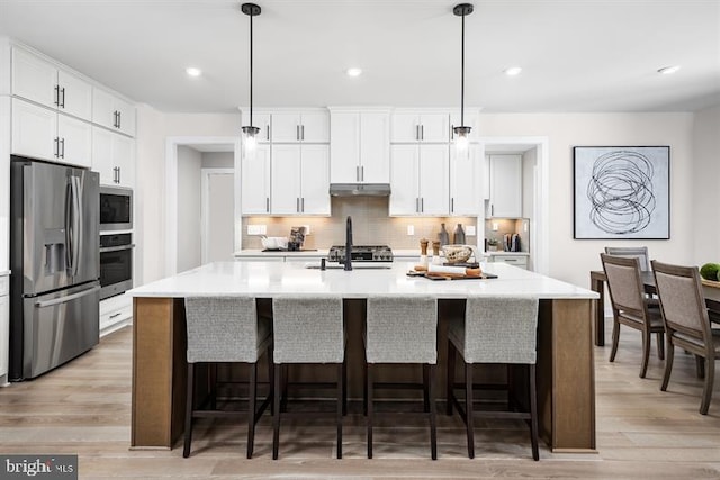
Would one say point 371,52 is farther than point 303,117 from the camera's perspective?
No

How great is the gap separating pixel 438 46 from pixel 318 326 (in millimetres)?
2377

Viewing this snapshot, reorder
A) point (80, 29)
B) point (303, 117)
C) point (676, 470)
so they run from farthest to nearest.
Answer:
point (303, 117) > point (80, 29) > point (676, 470)

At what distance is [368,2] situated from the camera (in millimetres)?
2768

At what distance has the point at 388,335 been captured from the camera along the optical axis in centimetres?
224

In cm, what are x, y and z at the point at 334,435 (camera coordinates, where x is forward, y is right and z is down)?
(250, -14, 109)

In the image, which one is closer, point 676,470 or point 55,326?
point 676,470

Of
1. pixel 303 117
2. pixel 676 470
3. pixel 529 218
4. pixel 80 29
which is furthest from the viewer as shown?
pixel 529 218

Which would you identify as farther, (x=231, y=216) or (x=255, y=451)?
(x=231, y=216)

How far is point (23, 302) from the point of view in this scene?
10.9 feet

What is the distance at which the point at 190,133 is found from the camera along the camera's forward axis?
5.50 m

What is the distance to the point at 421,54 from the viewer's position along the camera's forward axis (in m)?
3.59

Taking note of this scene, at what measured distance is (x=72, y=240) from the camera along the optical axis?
12.1 feet

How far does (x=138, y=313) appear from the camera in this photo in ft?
7.57

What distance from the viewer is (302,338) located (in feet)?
7.41

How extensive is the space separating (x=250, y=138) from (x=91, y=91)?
2276 mm

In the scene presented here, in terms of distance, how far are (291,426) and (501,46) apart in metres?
3.04

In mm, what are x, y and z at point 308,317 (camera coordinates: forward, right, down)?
(2236, -254, 386)

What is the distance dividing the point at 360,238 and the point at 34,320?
334 centimetres

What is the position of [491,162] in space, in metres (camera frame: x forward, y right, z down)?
(6.66, 1.94, -1.15)

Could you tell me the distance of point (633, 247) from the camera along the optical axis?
16.1ft

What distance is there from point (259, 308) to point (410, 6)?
2.13 m

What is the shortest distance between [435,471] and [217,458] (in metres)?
1.09
